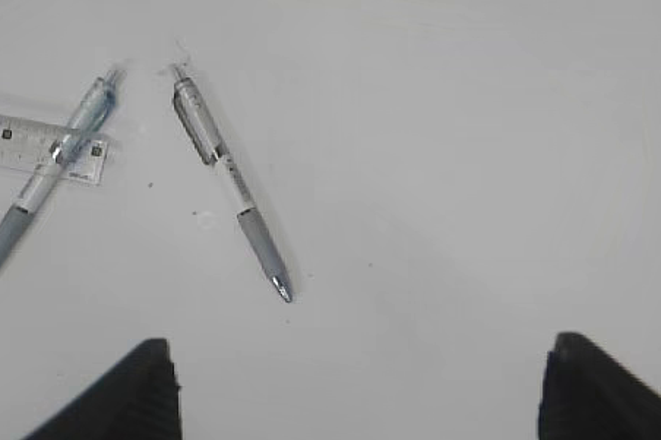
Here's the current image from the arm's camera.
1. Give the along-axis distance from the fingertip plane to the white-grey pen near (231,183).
27.0 cm
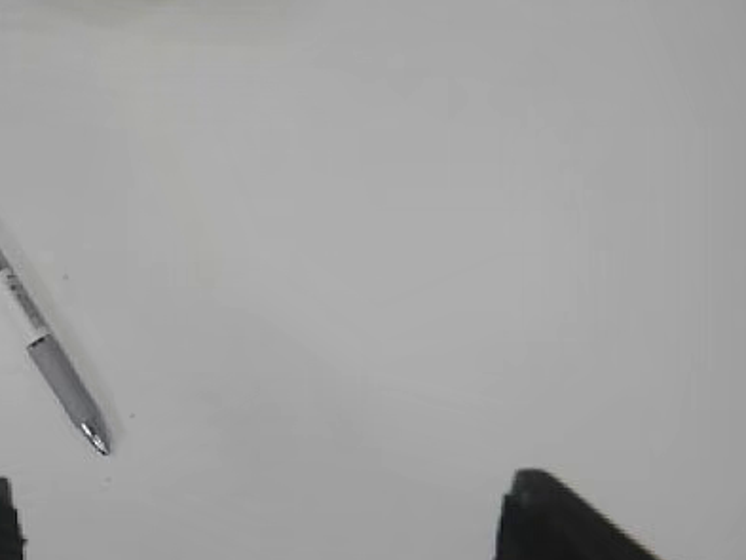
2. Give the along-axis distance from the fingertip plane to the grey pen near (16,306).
26.2 cm
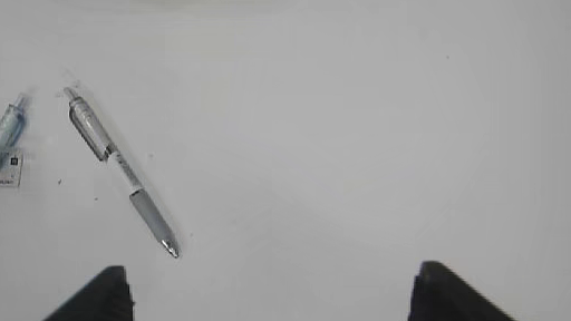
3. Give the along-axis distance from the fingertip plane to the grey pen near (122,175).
26.4 cm
